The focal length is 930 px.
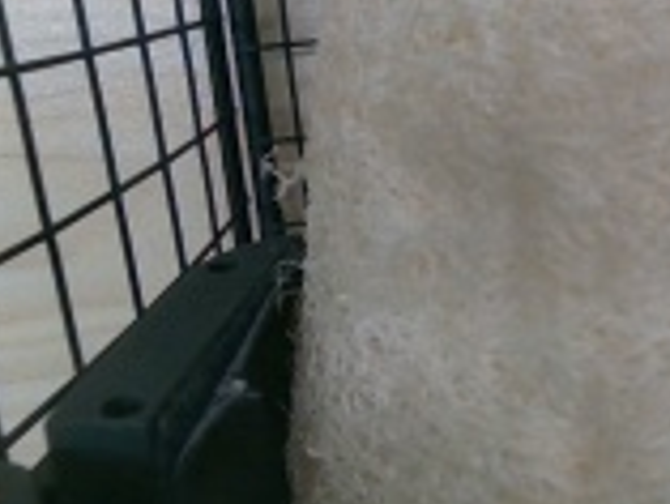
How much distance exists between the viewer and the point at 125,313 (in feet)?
0.507

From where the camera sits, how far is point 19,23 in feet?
0.470

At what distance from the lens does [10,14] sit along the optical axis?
0.470 feet

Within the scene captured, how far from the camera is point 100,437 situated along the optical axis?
0.068 m

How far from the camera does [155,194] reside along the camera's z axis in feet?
0.487

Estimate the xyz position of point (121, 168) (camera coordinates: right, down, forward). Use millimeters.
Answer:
(-31, -12, 148)

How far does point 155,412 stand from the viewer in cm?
6.9

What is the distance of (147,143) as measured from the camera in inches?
5.76

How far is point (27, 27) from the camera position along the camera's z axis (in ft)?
0.470

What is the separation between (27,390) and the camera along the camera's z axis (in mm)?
162
